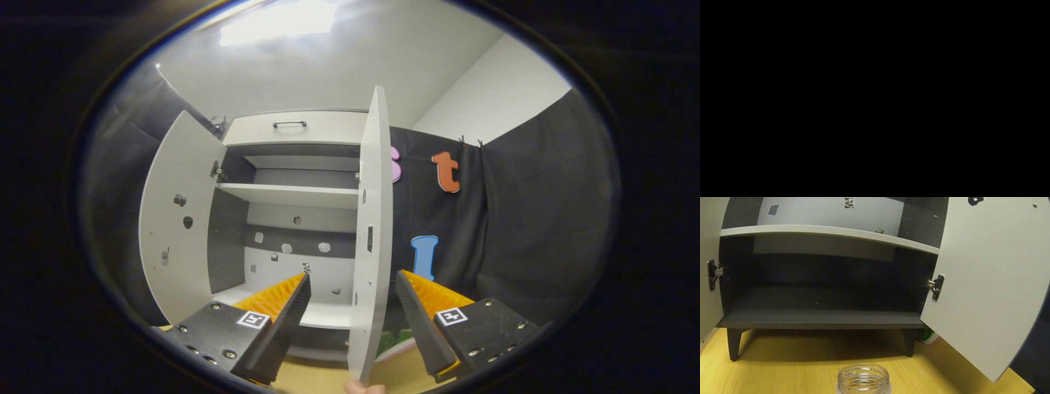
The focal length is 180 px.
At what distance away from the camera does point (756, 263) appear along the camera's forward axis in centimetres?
45.3

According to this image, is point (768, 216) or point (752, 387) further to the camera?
point (768, 216)

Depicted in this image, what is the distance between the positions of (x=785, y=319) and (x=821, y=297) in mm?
140

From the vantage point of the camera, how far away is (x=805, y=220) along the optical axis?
1.589ft

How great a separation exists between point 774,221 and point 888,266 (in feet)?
1.410

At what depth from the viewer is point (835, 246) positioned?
534 mm

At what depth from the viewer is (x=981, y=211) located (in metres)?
0.244

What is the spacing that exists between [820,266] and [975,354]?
501 mm

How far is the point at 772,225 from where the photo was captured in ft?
0.790

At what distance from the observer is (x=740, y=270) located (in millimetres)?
341

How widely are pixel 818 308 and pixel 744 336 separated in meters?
0.235

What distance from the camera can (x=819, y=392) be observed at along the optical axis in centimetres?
25.5

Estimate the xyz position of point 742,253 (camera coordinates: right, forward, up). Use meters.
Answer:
(-0.327, 0.337, 0.139)

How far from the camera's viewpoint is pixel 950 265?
31.3 centimetres

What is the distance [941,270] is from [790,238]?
0.434 m

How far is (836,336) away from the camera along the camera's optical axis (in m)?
0.439

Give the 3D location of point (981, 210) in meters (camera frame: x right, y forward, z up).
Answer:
(0.195, 0.242, 0.188)

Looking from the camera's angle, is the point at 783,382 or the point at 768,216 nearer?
the point at 783,382

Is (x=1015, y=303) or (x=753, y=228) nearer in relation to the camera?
(x=1015, y=303)

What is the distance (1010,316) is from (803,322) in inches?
13.25

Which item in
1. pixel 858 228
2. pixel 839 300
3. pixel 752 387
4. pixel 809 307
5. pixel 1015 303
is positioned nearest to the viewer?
pixel 1015 303

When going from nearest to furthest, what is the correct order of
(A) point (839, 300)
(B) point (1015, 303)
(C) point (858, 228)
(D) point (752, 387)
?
(B) point (1015, 303) → (D) point (752, 387) → (A) point (839, 300) → (C) point (858, 228)

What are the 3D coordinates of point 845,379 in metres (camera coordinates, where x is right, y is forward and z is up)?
(-0.023, 0.124, -0.075)
